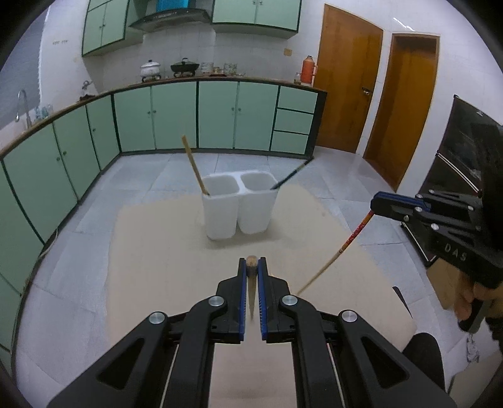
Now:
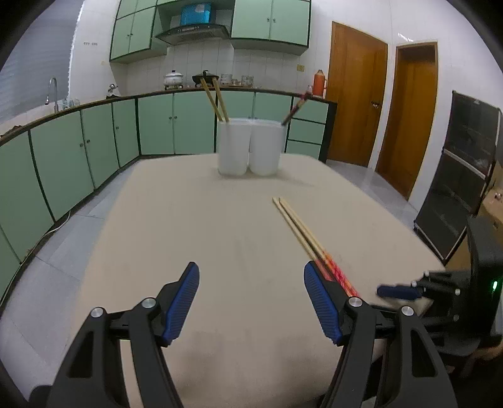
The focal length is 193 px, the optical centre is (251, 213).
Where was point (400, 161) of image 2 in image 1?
[390, 150]
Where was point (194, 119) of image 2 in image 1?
[174, 112]
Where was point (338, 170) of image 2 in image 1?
[324, 158]
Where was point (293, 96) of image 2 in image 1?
[280, 85]
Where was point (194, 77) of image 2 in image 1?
[172, 67]
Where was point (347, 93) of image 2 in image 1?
[337, 79]
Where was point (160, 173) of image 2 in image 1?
[144, 239]
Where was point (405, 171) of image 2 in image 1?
[394, 161]
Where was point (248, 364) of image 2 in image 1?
out of view
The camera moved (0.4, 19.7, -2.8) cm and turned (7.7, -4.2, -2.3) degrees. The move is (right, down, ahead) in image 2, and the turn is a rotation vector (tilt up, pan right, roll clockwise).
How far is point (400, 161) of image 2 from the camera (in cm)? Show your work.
Same point in image 1: (390, 150)
Lens distortion: too large to triangulate
Depth by eye ≈ 189.6 cm
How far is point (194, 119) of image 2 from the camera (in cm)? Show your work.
Same point in image 1: (174, 112)
Lens distortion: too large to triangulate
Depth by eye ≈ 174.8 cm
